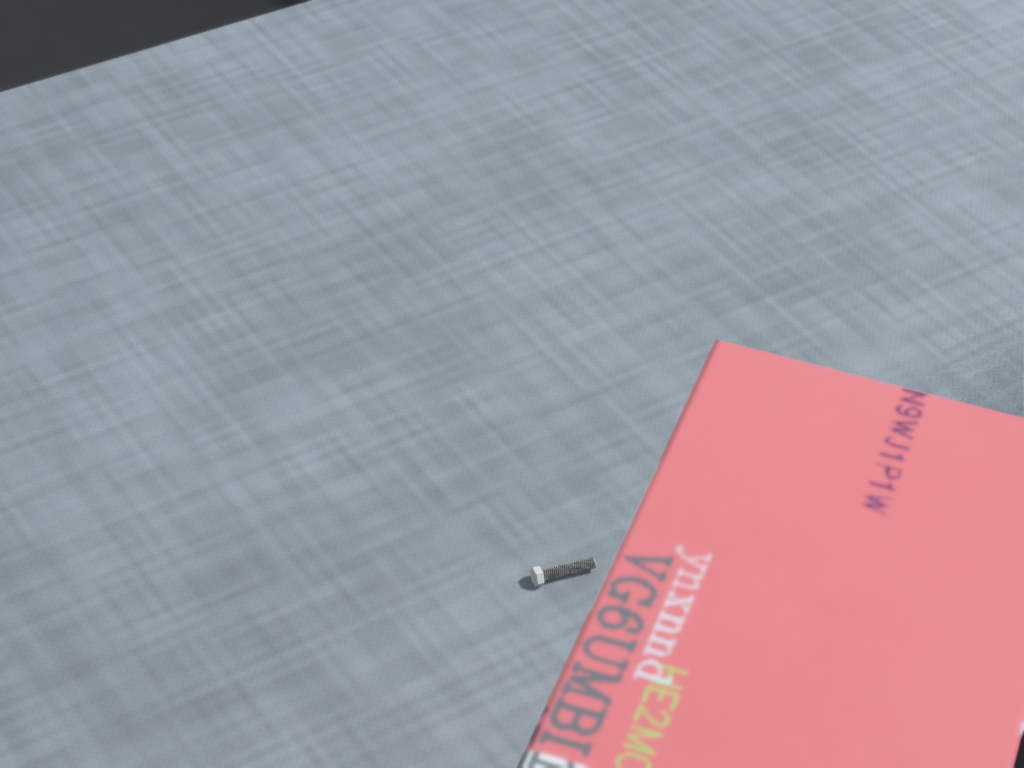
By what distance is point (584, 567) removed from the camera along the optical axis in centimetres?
64.2

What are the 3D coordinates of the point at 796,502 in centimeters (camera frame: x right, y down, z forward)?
(3.9, 1.6, 33.2)

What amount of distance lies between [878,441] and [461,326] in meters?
0.384

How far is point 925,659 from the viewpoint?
0.311 m

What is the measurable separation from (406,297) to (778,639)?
426 mm

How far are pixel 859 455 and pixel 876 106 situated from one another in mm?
497

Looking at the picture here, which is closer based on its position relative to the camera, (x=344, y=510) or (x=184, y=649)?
(x=184, y=649)

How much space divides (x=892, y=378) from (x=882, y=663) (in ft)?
1.339

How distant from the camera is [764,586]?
0.320 metres

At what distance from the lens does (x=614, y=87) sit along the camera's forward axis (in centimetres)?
82.1

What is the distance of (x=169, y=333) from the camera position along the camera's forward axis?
71.1cm

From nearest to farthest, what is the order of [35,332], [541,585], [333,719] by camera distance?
[333,719] < [541,585] < [35,332]

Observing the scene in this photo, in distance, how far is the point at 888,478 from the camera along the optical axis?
33.7 centimetres

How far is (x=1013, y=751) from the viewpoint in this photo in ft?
0.985

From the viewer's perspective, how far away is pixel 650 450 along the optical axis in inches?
26.87

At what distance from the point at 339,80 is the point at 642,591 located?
0.521 m

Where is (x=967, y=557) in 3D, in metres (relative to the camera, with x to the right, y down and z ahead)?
(0.061, 0.023, 0.326)

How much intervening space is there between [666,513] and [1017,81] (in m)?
0.543

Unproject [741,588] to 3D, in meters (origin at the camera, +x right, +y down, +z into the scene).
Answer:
(0.030, 0.027, 0.319)

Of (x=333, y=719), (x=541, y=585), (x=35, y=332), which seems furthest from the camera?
(x=35, y=332)

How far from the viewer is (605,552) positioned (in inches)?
25.61

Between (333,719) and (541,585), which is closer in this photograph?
(333,719)

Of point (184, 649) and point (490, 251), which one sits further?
point (490, 251)
